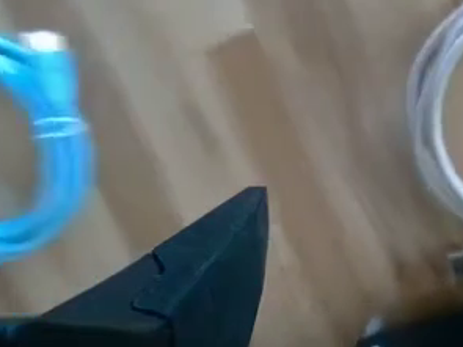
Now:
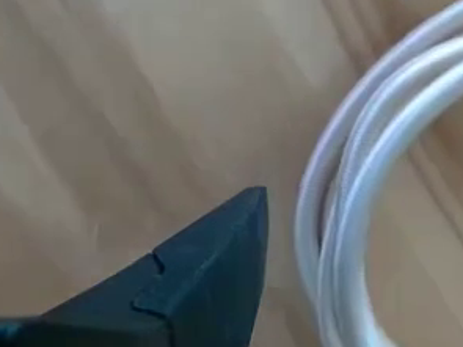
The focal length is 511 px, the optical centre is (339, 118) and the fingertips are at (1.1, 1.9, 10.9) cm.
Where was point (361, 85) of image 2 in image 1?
[454, 13]
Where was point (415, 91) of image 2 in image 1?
out of view
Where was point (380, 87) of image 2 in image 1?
[462, 16]
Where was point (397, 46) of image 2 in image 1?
out of view
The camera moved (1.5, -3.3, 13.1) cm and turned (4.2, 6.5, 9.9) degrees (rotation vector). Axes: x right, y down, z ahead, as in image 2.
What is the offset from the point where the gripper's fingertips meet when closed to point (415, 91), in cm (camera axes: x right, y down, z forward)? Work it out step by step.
Match in image 1: out of view, so can't triangulate
Depth: about 12.4 cm
Right of the camera = (x - centre x) * depth / focal length = (415 - 339) * 12.4 / 511 = 1.8 cm
Down from the camera = (y - centre y) * depth / focal length = (91 - 118) * 12.4 / 511 = -0.7 cm
Offset = (right, down, depth) - fingertips = (1.8, -0.7, 12.4) - (1.1, 1.9, 10.9) = (0.7, -2.6, 1.5) cm
Between the fingers? no
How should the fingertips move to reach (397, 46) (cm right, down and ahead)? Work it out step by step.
Match in image 1: out of view, so can't triangulate
Depth: about 12.9 cm
Right of the camera = (x - centre x) * depth / focal length = (397 - 339) * 12.9 / 511 = 1.5 cm
Down from the camera = (y - centre y) * depth / focal length = (46 - 118) * 12.9 / 511 = -1.8 cm
Offset = (right, down, depth) - fingertips = (1.5, -1.8, 12.9) - (1.1, 1.9, 10.9) = (0.4, -3.7, 2.0) cm
Between the fingers? no
